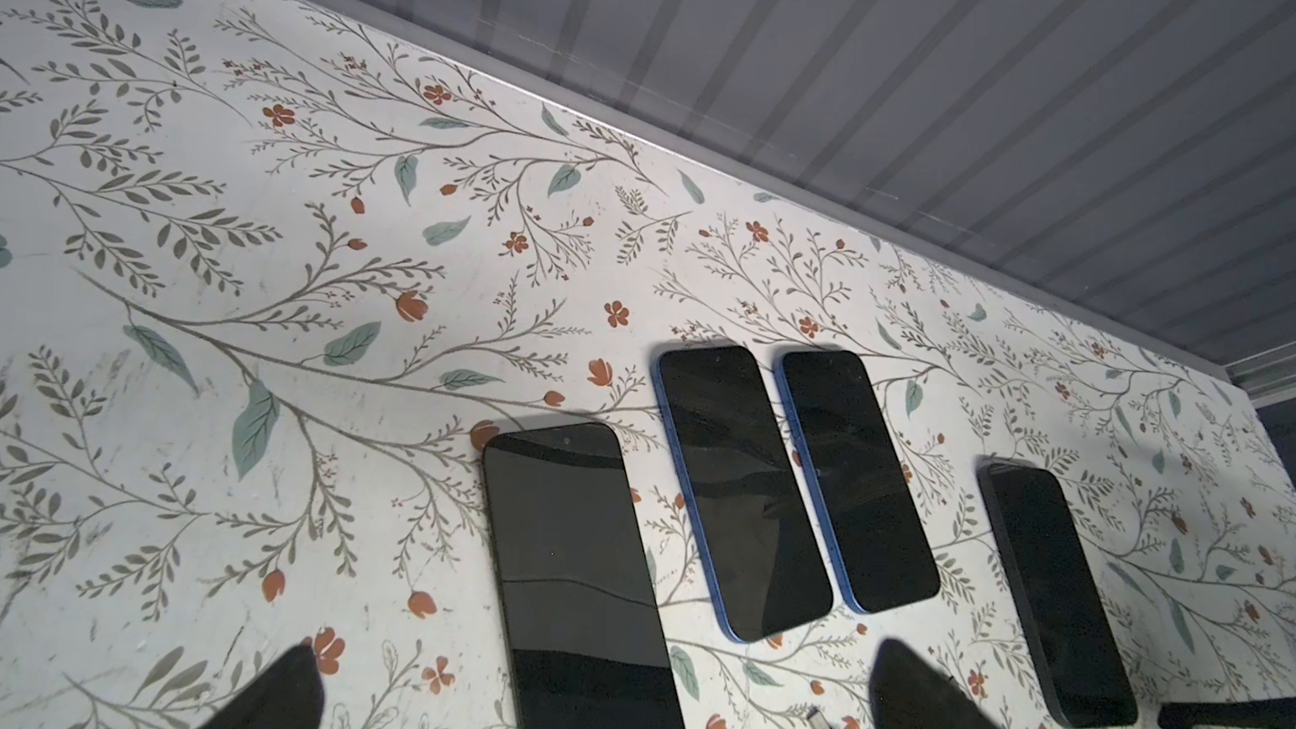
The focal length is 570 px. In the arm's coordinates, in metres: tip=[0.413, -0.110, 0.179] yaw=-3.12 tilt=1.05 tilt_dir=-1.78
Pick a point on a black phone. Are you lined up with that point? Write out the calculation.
Black phone: pixel (595, 684)
Spot straight below the gripper: (442, 692)
Offset right in the picture ≈ 0.063 m
Offset up in the picture ≈ 0.003 m
Picture right, in the arm's axes = (cos(yaw), sin(yaw)) = (cos(-3.12), sin(-3.12)) = (-1.000, -0.022)
Picture up, in the arm's axes = (-sin(yaw), cos(yaw)) = (0.022, -1.000)
Move = offset right * picture right + offset up * picture up = 0.063 * (-1.000, -0.022) + 0.003 * (0.022, -1.000) = (-0.063, -0.004) m
New position = tip + move = (0.413, -0.110) + (-0.063, -0.004) = (0.350, -0.114) m
Length of the move = sqrt((-0.063)^2 + (-0.004)^2) = 0.063 m
Lined up (within 0.02 m)? 0.063 >= 0.02, so no
